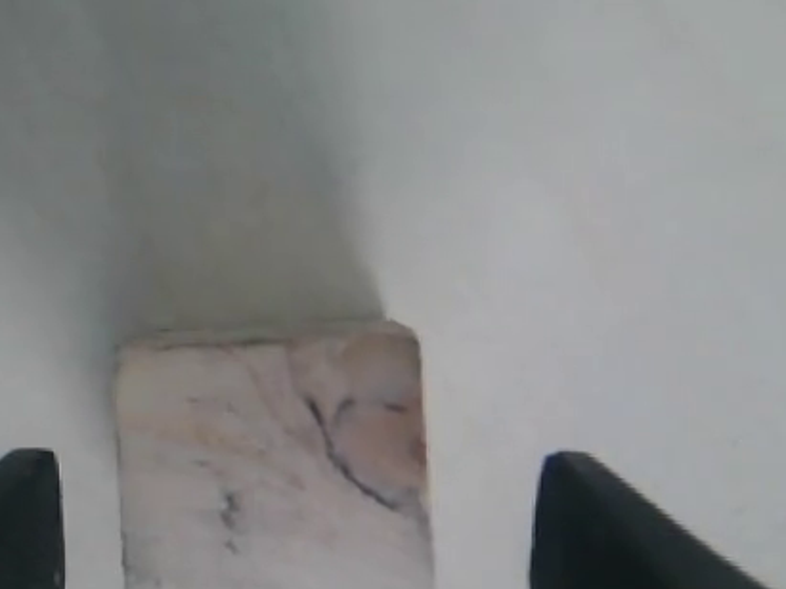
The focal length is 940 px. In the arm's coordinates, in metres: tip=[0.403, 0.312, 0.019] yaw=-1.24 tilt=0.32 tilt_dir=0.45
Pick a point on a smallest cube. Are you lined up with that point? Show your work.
Smallest cube: at (274, 484)
Going straight down, the gripper lands at: (291, 506)
Offset right in the picture ≈ -0.002 m
Offset up in the picture ≈ 0.003 m
Picture right, in the arm's axes = (cos(yaw), sin(yaw)) = (cos(-1.24), sin(-1.24)) = (0.325, -0.946)
Picture up, in the arm's axes = (-sin(yaw), cos(yaw)) = (0.946, 0.325)
Move = offset right × picture right + offset up × picture up = -0.002 × (0.325, -0.946) + 0.003 × (0.946, 0.325) = (0.002, 0.003) m
Goal = tip + move = (0.403, 0.312) + (0.002, 0.003) = (0.405, 0.315) m
Length of the move = √(0.002² + 0.003²) = 0.004 m
Lined up (within 0.02 m)? 0.004 < 0.02, so yes
